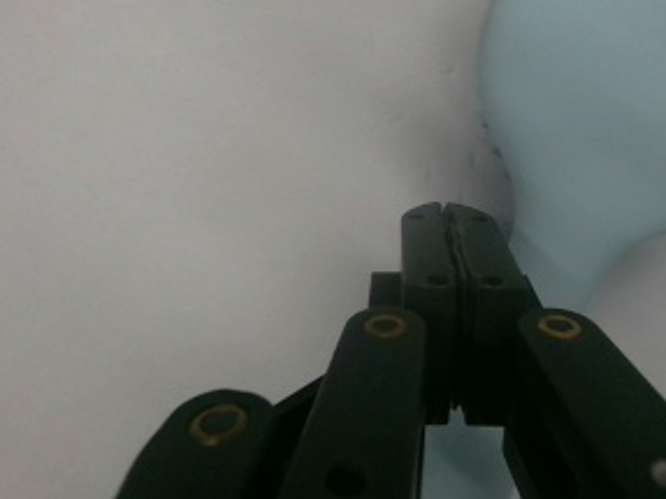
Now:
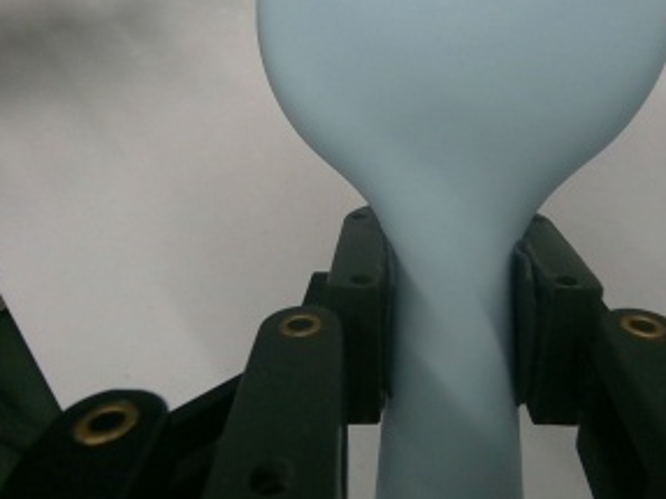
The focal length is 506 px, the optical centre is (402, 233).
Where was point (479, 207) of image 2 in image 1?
moved
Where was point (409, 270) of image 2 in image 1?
moved
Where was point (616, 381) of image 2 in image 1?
on the gripper
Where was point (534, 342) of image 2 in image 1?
on the gripper
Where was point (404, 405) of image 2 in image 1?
moved
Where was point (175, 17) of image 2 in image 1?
out of view
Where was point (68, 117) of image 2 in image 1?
out of view
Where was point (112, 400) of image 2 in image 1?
on the gripper
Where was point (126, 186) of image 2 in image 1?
out of view
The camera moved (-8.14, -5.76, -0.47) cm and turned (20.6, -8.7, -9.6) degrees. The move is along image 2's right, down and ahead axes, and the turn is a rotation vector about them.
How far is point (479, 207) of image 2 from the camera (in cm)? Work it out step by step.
Match in image 1: it moved, so can't triangulate
Depth by eye ≈ 8.0 cm
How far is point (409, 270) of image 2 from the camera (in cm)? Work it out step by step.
Match in image 1: it moved, so can't triangulate
Depth by eye ≈ 8.2 cm
